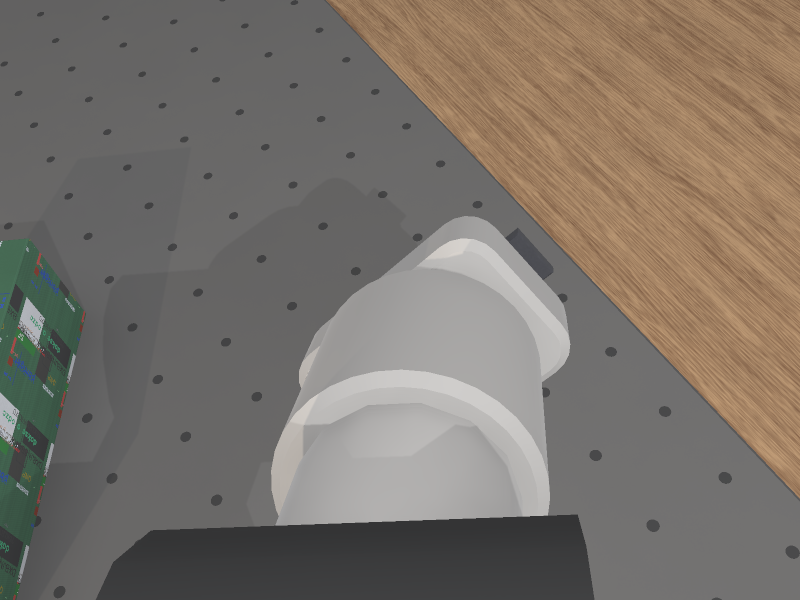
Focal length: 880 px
As seen in the photo, which lies farther from the camera: point x=491, y=304 or point x=275, y=411? Tell me briefly.
Point x=275, y=411, I'd say.
Relative to the camera, is point x=242, y=499 farther off than point x=451, y=536?
yep
If I'm looking through this camera, how far away is point x=478, y=273? Roughly is fine. Answer in a sentence.
I'd estimate 27 cm.
